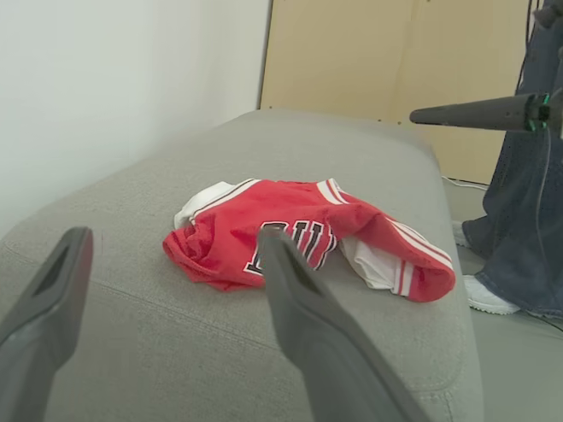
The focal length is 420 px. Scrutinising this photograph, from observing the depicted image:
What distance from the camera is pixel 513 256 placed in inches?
40.80

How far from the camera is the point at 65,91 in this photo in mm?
746

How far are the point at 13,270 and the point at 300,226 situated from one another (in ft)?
1.042

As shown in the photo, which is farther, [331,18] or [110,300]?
[331,18]

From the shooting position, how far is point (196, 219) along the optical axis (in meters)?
0.418

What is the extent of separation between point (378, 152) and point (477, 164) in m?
1.158

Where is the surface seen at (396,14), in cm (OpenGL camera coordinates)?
(45.6, 79.0, -176.6)

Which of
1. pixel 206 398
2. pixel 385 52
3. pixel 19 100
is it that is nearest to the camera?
pixel 206 398

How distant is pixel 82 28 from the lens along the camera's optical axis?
744 mm

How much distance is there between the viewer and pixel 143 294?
15.36 inches

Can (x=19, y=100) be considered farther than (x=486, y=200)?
No

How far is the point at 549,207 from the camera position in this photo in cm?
99.4

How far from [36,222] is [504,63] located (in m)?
1.841

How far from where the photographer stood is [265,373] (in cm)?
36.2

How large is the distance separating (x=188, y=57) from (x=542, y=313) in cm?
108.2

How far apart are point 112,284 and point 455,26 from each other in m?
1.784

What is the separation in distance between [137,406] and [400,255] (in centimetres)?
28.3

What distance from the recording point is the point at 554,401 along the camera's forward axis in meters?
0.841

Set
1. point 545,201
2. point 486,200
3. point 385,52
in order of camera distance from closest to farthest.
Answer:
point 545,201, point 486,200, point 385,52

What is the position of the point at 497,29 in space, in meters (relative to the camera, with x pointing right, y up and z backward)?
(0.810, 0.693, -1.745)

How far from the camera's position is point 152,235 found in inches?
17.56

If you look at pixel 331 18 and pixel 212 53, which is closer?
pixel 212 53

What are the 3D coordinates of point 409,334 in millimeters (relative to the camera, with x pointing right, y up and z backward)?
(104, -104, -394)
